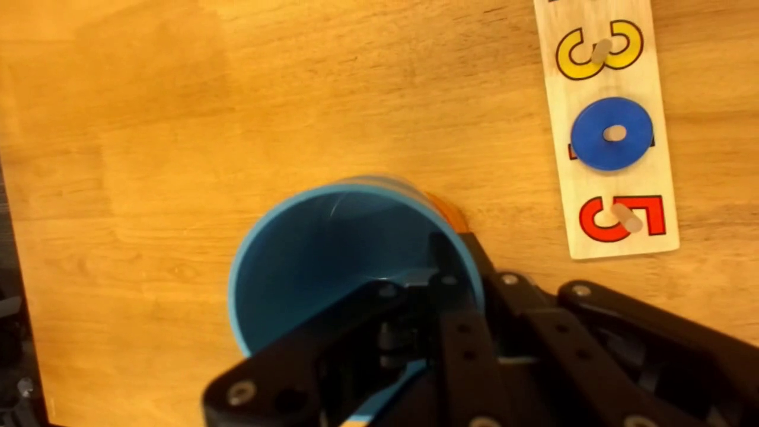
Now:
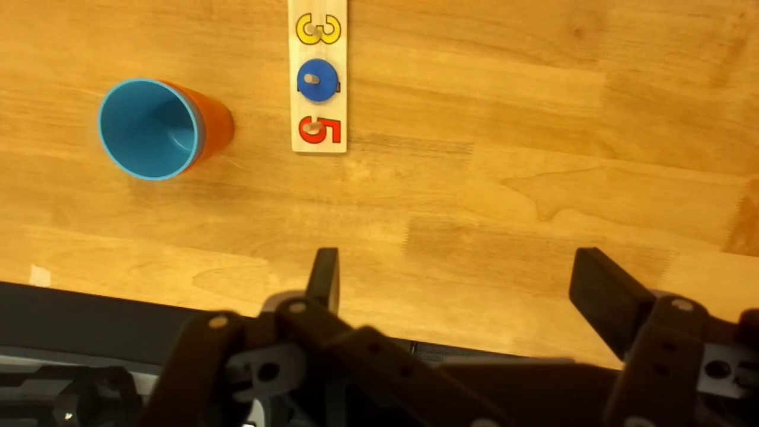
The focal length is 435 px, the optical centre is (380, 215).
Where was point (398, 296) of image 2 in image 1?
out of view
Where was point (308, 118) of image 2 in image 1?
[596, 201]
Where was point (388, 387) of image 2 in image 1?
on the gripper
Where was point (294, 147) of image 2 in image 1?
[574, 252]
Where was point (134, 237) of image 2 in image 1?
hidden
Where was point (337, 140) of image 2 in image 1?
[658, 230]
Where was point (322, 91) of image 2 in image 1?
[622, 150]
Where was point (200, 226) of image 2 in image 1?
hidden
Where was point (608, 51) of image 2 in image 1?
out of view
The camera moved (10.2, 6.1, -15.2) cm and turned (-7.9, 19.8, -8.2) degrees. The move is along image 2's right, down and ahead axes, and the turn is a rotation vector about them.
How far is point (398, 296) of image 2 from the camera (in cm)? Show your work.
In image 1: out of view, so can't triangulate
Depth by eye ≈ 46.7 cm
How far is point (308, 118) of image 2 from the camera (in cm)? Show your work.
In image 1: (596, 201)
Lens distortion: small
Without the rotation = (596, 201) rotated by (7.9, -19.8, 8.2) degrees = (436, 163)
Disparity in x = 436 - 308 = 128 px
Pixels from centre = 436 - 380 = 56 px
Depth = (focal length × move right - pixels from centre × move ahead) / disparity = (435 × 10.2 - 56 × (-15.2)) / 128 = (4437 - (-851.2)) / 128 = 5288.2 / 128 = 41.3 cm
